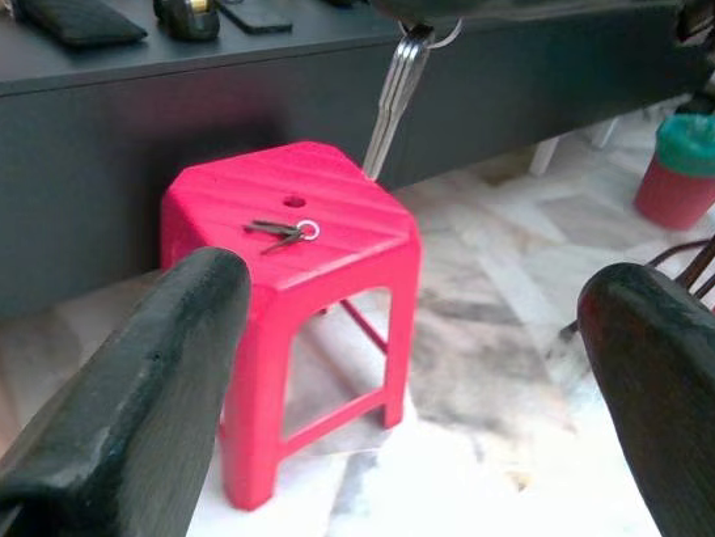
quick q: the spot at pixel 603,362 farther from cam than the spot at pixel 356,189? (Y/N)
N
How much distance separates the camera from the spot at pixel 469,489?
89.6cm
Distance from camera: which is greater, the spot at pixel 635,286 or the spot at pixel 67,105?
The spot at pixel 67,105
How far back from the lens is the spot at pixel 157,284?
8.4cm
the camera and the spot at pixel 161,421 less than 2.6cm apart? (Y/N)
N
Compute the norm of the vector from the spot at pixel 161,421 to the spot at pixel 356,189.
67.9cm
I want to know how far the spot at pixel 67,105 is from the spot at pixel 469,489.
81.8cm
